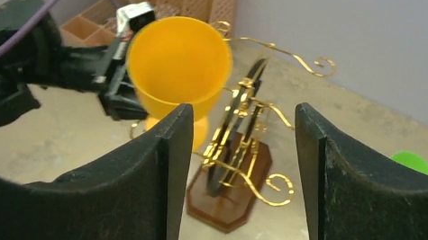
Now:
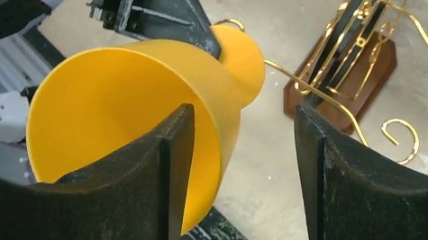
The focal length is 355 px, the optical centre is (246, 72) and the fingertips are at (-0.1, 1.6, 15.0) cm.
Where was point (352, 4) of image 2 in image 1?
[234, 107]
